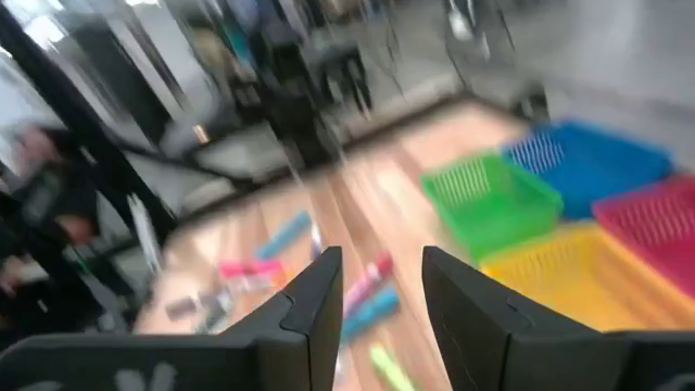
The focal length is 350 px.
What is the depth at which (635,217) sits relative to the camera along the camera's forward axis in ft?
1.12

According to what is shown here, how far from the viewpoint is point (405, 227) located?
0.51m

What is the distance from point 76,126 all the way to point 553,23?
4193 millimetres

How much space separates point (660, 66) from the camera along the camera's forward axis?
2.21 metres

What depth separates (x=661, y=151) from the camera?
37.3 centimetres

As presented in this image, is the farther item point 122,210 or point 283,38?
point 122,210

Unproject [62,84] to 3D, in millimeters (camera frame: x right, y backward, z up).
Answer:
(-488, -595, 193)

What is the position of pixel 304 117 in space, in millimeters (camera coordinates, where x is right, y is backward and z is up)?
(-89, -719, 162)

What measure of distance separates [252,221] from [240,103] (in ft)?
0.79

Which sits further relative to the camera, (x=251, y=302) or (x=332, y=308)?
(x=251, y=302)

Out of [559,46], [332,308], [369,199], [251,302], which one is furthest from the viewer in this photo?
[559,46]

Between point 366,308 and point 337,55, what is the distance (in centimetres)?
97.6

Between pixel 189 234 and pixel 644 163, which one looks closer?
pixel 644 163

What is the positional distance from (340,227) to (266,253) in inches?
5.02

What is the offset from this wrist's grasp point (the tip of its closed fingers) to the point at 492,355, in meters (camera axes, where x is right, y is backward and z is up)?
(0.016, 0.045, -0.010)

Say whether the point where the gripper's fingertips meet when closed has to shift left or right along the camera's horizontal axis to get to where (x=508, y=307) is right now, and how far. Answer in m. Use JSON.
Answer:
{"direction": "right", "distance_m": 0.020}

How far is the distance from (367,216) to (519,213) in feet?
0.73

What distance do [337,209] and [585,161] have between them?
0.38 meters

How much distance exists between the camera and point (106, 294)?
721 millimetres

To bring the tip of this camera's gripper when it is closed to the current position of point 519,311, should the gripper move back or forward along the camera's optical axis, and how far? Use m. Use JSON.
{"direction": "back", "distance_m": 0.044}

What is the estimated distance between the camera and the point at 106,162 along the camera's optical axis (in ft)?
2.18

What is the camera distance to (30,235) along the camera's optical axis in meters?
0.70

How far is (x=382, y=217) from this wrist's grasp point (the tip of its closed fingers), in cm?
44.2

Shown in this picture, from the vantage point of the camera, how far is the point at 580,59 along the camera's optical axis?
8.861ft

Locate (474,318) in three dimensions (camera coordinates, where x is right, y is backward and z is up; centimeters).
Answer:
(2.5, -7.1, -2.4)

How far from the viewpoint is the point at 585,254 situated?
332mm

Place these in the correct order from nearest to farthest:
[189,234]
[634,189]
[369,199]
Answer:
[634,189]
[369,199]
[189,234]
